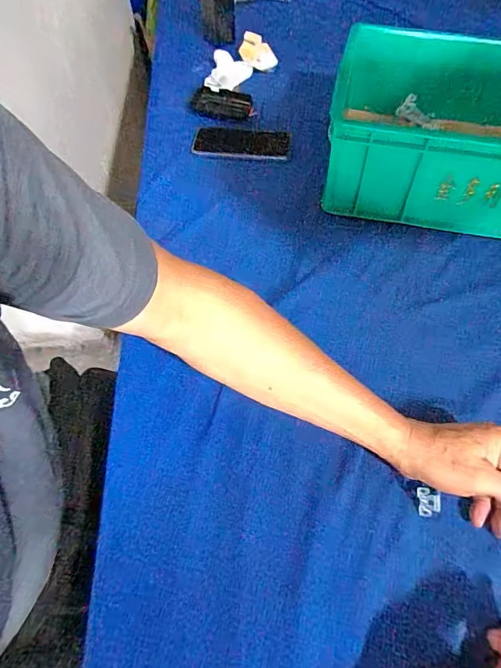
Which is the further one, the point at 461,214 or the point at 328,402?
the point at 461,214

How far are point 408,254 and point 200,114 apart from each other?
0.46 m

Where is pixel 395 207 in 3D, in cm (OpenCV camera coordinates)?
(21.1, -18.5, 59.0)

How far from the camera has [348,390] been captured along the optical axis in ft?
1.23

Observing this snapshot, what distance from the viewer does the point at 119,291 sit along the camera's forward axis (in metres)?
0.29

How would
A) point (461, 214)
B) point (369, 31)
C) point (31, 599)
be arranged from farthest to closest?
point (369, 31) → point (461, 214) → point (31, 599)

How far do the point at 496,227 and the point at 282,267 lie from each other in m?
0.31

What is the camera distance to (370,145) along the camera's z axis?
1.681 ft

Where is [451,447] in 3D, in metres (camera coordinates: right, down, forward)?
(0.174, 0.097, 0.354)

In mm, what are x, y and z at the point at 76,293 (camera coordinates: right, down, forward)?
(-109, -27, 275)

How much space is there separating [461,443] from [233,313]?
0.23 meters

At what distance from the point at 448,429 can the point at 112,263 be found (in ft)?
1.02

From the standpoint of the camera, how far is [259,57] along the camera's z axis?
2.794 feet

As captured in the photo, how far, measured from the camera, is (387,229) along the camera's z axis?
607mm

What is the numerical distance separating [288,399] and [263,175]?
0.44m

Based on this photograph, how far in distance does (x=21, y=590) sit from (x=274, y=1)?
4.152ft

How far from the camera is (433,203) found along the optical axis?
0.56 m

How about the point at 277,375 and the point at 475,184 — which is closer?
the point at 277,375

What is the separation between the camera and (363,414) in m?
0.38

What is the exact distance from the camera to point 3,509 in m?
0.32

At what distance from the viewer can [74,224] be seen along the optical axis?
0.834 ft

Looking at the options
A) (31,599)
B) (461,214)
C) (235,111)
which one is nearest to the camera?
(31,599)

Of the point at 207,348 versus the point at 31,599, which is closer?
the point at 207,348
